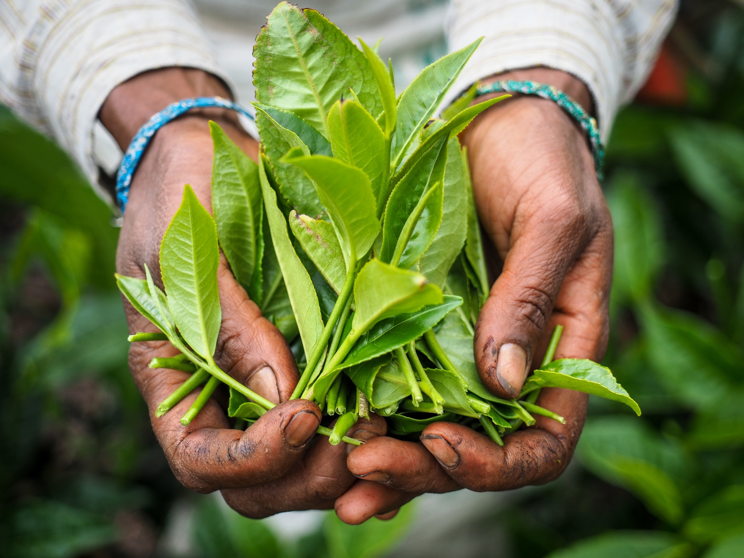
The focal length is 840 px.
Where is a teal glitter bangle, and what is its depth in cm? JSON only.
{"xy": [561, 103], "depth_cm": 37.4}
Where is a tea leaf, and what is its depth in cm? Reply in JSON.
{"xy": [292, 270], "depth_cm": 30.4}
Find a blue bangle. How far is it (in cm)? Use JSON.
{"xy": [150, 132], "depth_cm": 36.6}
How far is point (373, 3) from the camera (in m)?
0.512
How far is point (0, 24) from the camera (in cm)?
40.3
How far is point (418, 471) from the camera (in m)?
0.307
